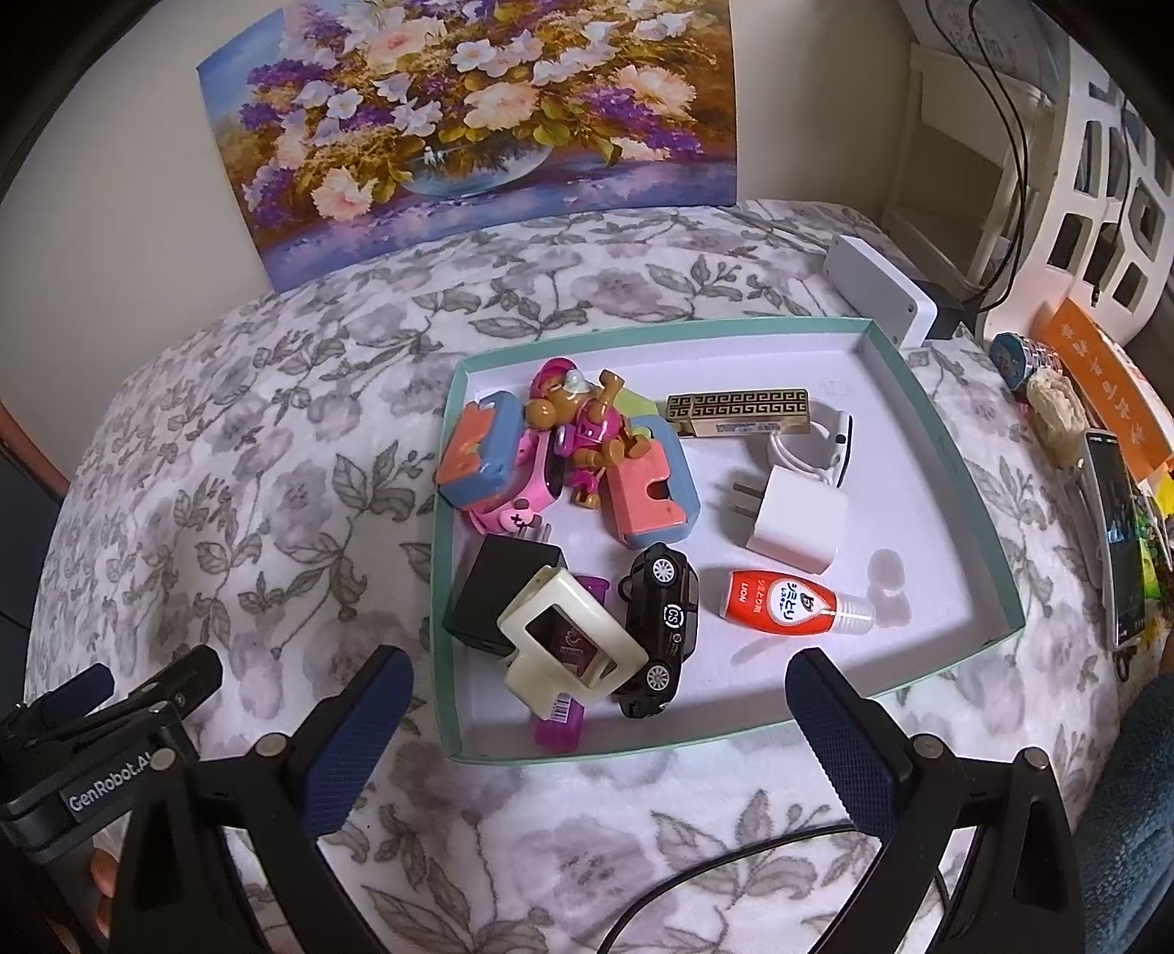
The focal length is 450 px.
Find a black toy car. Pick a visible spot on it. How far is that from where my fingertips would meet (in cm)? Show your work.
Where the fingertips would meet: at (599, 641), depth ~ 12.9 cm
Black toy car: at (661, 624), depth ~ 17.3 cm
Forward = object depth - fingertip depth = 17.3 - 12.9 = 4.4 cm
Right of the fingertips ~ 2.5 cm
Down from the fingertips ~ 0.6 cm
Total distance = sqrt(forward**2 + right**2 + down**2) = sqrt(4.4**2 + 2.5**2 + 0.6**2) = 5.1 cm
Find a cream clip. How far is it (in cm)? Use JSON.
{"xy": [569, 646], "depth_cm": 18.7}
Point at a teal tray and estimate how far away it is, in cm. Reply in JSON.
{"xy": [940, 437], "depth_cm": 21.5}
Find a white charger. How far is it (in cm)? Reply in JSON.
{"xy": [789, 518], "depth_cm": 19.5}
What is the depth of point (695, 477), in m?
0.24
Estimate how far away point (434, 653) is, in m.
0.18
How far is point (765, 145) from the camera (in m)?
0.38
